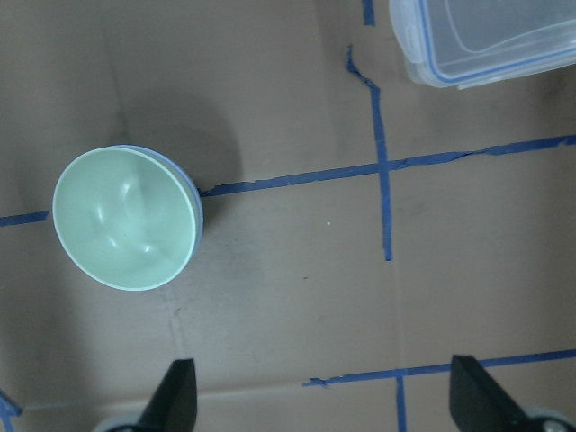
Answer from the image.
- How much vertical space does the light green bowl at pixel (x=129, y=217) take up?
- roughly 0.071 m
